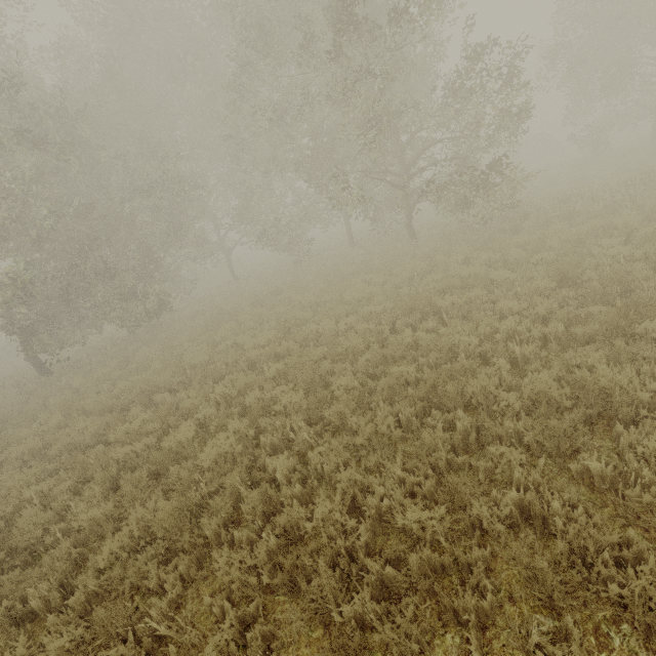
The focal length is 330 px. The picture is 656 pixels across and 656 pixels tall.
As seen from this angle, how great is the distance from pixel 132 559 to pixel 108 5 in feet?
83.2

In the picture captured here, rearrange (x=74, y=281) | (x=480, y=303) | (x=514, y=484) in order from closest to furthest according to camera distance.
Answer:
(x=514, y=484), (x=480, y=303), (x=74, y=281)

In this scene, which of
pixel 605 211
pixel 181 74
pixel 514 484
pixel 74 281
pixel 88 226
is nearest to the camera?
pixel 514 484

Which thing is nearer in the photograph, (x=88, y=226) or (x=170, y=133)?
(x=88, y=226)

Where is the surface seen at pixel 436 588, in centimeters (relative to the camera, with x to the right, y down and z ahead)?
(92, 221, 278)

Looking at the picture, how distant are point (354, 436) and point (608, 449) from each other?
10.7 feet

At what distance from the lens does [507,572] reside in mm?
3053

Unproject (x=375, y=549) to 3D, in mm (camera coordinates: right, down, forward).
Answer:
(530, 2470, 3650)

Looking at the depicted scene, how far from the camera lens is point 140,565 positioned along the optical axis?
4.13 metres

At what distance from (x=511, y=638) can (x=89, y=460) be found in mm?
7857

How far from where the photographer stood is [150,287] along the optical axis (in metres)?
17.1

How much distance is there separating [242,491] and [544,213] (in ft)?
44.2

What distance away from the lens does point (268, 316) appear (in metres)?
13.1

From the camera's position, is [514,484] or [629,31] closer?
[514,484]

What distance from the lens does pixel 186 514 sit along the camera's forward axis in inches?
191

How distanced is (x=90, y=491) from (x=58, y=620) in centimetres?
260

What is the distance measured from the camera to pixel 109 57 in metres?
15.5

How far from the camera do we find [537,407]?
175 inches

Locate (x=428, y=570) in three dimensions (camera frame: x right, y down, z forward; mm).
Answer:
(949, 2279, 3084)

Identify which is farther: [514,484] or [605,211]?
[605,211]

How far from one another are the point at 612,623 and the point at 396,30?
512 inches

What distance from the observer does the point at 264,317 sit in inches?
518

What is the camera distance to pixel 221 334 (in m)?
12.0
